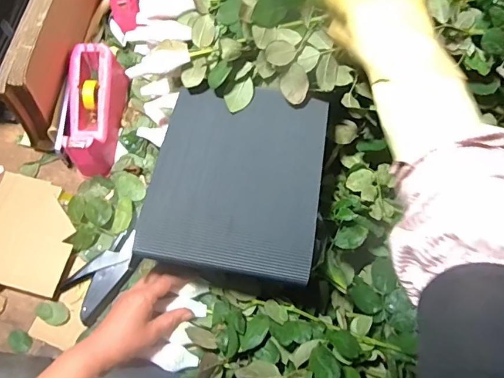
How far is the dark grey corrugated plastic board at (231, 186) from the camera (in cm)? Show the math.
Opposite edges: (260, 88), (234, 274)
Actual span ≈ 24.1 cm
Span in pixels = √((260 - 234)² + (274 - 88)²) = 188 px
Focal length ≈ 430 px
Depth = focal length × actual span / span in pixels = 430 × 24.1 / 188 = 55.1 cm
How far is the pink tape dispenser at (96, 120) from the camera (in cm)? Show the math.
Opposite edges: (98, 43), (93, 177)
Actual span ≈ 22.2 cm
Span in pixels = √((98 - 93)² + (177 - 43)²) = 134 px
Depth = focal length × actual span / span in pixels = 430 × 22.2 / 134 = 71.2 cm
